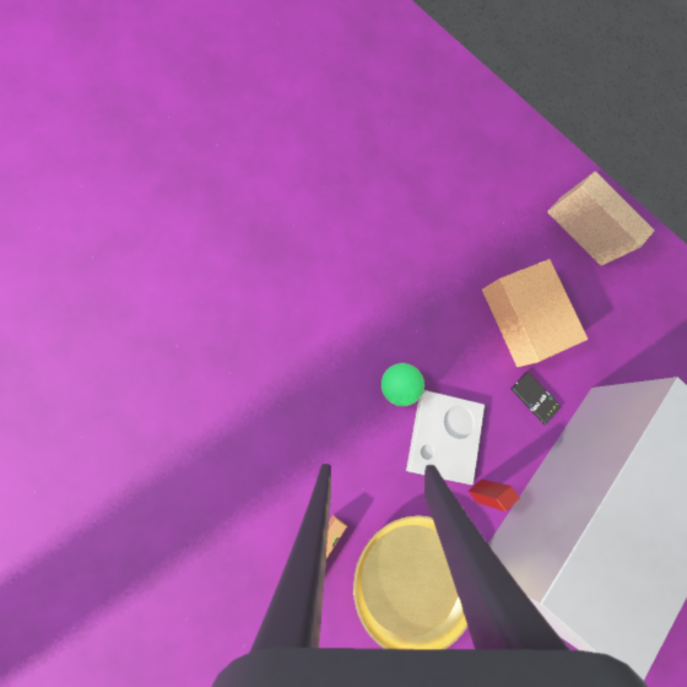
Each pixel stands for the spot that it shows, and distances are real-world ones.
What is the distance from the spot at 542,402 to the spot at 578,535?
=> 151 millimetres
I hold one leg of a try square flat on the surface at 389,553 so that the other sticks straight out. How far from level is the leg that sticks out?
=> 90 deg
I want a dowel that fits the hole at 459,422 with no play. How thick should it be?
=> 32 millimetres
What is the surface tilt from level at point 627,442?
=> 90 deg
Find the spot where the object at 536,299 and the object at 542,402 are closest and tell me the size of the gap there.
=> 8 millimetres
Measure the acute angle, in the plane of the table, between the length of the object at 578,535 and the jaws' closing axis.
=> 50 deg
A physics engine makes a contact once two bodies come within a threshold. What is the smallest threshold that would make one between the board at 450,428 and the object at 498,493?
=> 4 millimetres
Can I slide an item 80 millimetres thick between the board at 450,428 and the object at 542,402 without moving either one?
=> Nope
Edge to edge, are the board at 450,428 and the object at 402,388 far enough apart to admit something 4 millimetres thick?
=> Yep
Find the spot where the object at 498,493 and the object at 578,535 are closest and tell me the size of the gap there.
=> 28 millimetres
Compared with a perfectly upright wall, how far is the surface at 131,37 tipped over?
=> 90 deg
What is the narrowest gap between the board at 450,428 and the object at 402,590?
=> 37 millimetres
